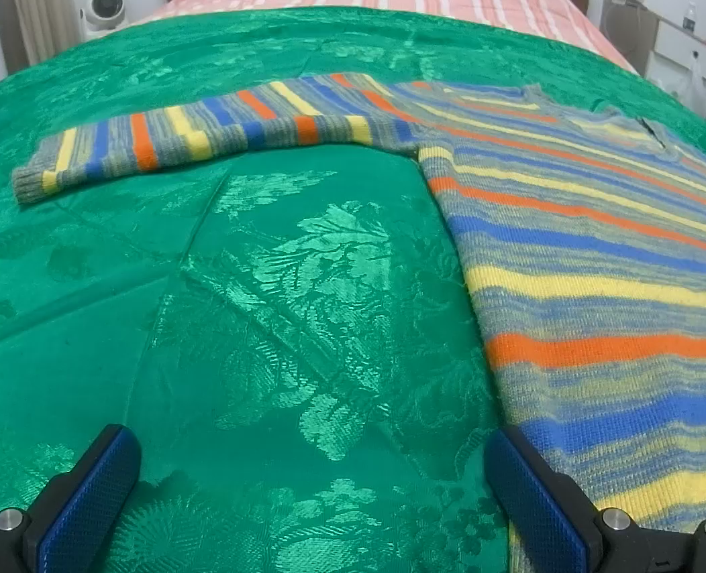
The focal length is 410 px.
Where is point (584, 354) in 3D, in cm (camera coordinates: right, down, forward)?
(7.3, 2.0, 11.4)

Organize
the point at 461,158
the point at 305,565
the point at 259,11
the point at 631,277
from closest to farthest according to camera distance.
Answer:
the point at 305,565 < the point at 631,277 < the point at 461,158 < the point at 259,11

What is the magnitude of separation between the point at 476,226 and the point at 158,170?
0.155 m

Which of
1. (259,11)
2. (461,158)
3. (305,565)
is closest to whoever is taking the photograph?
(305,565)

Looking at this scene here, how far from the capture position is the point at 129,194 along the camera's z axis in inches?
6.68

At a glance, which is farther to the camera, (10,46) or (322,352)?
(10,46)

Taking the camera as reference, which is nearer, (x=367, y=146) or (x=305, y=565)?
(x=305, y=565)

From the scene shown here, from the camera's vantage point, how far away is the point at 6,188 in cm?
18.2

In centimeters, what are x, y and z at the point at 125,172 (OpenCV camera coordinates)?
(-11.6, -6.2, 18.8)

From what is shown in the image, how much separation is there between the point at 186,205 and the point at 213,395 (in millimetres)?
95

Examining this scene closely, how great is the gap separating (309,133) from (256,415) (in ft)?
0.539

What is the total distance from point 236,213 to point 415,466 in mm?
116

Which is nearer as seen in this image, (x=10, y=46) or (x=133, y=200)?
(x=133, y=200)

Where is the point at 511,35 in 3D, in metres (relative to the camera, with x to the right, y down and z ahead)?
(0.365, -0.560, 0.755)

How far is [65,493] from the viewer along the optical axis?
2.34 inches

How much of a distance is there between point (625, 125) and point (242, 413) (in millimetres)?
434

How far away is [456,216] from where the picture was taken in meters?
0.160

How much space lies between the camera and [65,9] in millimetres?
1403

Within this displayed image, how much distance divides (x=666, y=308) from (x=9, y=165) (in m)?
0.379

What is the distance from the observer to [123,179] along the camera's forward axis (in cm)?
18.2

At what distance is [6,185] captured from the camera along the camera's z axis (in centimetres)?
18.4

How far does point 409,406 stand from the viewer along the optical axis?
3.98 inches

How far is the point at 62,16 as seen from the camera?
140.6cm
